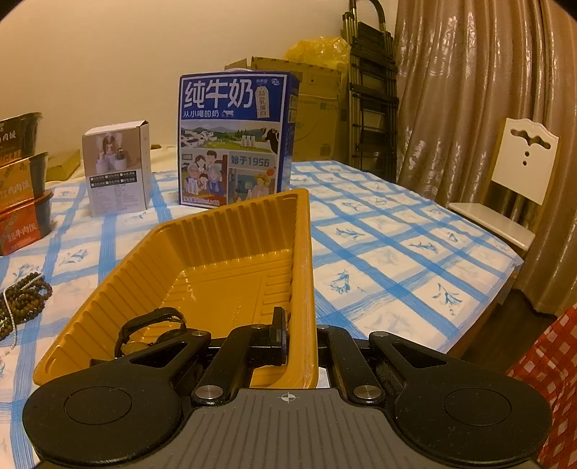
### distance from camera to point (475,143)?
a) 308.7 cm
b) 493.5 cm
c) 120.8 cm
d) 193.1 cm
c) 120.8 cm

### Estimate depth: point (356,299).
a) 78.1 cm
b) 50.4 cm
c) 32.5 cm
c) 32.5 cm

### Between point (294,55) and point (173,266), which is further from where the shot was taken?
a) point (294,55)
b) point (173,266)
a) point (294,55)

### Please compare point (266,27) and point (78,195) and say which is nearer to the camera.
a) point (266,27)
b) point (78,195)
b) point (78,195)

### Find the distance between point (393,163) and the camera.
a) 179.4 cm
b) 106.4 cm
a) 179.4 cm

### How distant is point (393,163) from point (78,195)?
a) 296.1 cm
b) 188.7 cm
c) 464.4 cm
b) 188.7 cm

